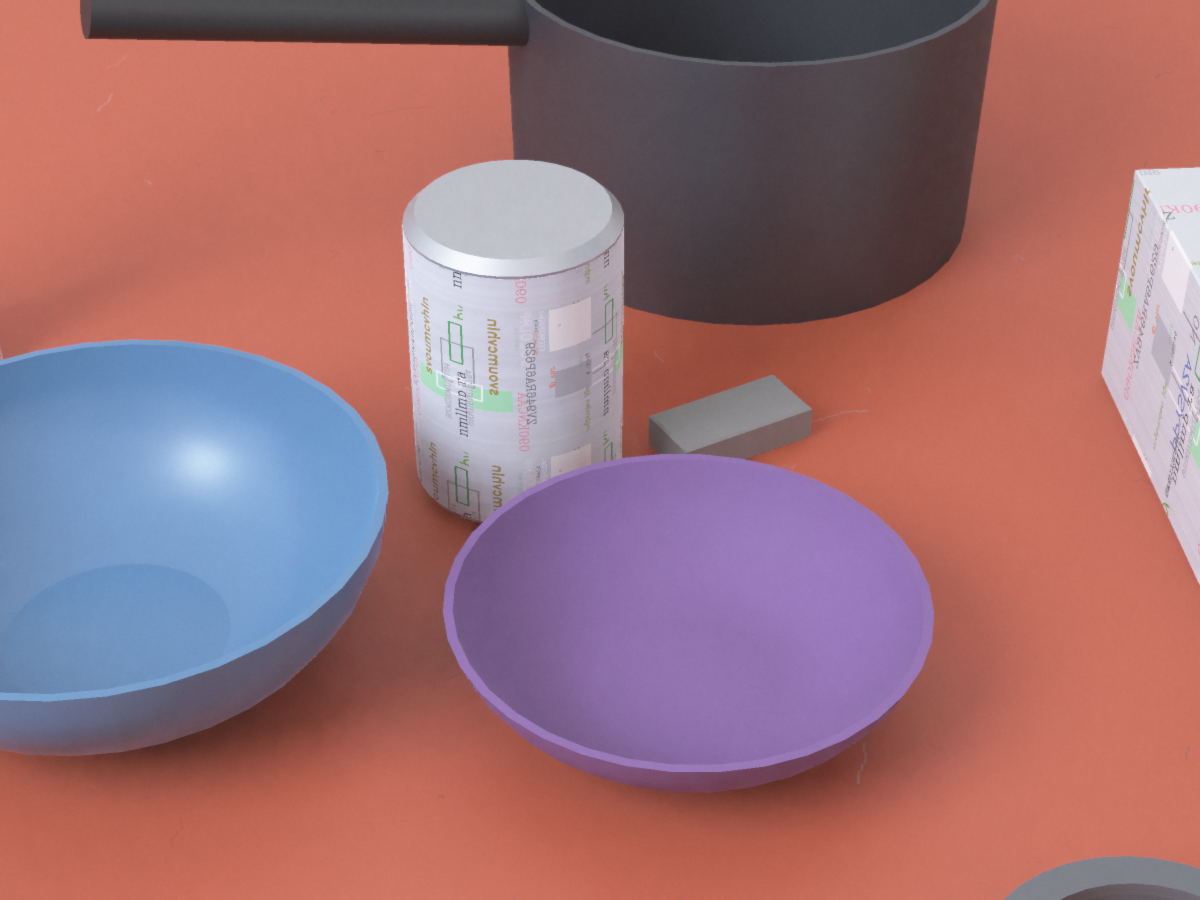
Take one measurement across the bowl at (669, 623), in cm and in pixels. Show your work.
Actual span ~ 14.9 cm
Opposite edges: (445, 623), (932, 623)
Span in pixels = 932 - 445 = 487 px
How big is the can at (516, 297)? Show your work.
Actual span ~ 11.2 cm
Opposite edges: (509, 160), (528, 488)
Span in pixels = sqrt((528 - 509)**2 + (488 - 160)**2) = 329 px
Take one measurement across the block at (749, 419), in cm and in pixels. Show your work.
Actual span ~ 5.8 cm
Opposite edges: (656, 451), (803, 402)
Span in pixels = sqrt((803 - 656)**2 + (451 - 402)**2) = 155 px
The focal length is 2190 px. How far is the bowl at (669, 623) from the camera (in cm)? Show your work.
Distance = focal length * actual span / span in pixels = 2190 * 14.9 / 487 = 67.0 cm
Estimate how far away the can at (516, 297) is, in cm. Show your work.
Distance = focal length * actual span / span in pixels = 2190 * 11.2 / 329 = 74.6 cm
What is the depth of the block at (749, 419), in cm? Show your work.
Distance = focal length * actual span / span in pixels = 2190 * 5.8 / 155 = 81.9 cm
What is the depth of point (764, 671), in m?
0.702
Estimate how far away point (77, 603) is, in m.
0.728
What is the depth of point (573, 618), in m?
0.719
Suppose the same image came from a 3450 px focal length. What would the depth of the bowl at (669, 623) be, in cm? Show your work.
Distance = focal length * actual span / span in pixels = 3450 * 14.9 / 487 = 105.6 cm
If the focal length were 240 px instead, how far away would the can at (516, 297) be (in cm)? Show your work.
Distance = focal length * actual span / span in pixels = 240 * 11.2 / 329 = 8.2 cm
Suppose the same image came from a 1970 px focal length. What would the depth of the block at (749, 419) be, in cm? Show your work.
Distance = focal length * actual span / span in pixels = 1970 * 5.8 / 155 = 73.7 cm
